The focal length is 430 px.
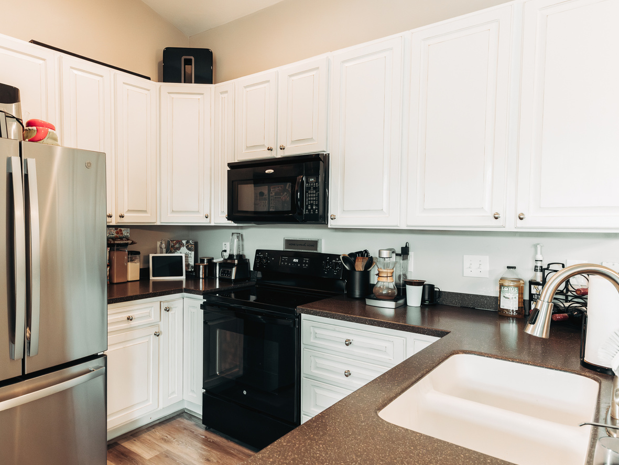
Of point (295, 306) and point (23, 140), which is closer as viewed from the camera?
point (23, 140)

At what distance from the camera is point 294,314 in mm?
2307

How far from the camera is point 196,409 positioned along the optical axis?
2781 millimetres

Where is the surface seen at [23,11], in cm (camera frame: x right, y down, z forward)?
(-180, -139, 248)

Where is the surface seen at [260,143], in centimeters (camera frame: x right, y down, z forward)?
(-35, -59, 284)

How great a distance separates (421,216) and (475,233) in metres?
0.38

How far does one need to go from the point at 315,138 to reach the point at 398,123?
51cm

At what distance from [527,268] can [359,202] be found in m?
0.89

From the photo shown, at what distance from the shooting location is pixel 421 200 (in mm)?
2300

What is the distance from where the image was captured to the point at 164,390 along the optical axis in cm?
265

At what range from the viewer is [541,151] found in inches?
80.5

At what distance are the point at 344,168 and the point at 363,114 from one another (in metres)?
0.31

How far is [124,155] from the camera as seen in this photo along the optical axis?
107 inches

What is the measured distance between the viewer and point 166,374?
2.65 m

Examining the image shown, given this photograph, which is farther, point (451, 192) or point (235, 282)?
point (235, 282)

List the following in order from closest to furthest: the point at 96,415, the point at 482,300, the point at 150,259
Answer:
the point at 96,415 → the point at 482,300 → the point at 150,259

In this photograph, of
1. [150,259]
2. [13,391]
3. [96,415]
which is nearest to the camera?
[13,391]

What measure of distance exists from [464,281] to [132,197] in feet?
6.97

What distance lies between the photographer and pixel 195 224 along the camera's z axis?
3.05 metres

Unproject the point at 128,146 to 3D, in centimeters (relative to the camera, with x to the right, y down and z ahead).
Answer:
(-123, -58, 275)

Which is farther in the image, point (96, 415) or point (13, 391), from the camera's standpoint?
point (96, 415)

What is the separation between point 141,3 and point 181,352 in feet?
8.80

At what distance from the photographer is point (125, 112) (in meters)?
2.73
